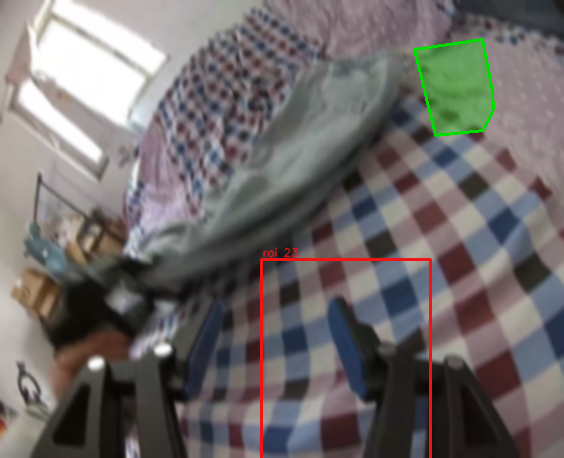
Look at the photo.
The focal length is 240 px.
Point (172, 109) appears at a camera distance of 27.6 inches.
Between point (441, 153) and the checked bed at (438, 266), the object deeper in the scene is point (441, 153).
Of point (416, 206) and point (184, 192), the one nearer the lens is point (416, 206).
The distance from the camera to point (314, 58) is 18.3 inches.
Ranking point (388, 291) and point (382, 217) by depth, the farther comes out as point (382, 217).
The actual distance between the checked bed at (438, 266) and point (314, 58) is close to 21.2 inches.
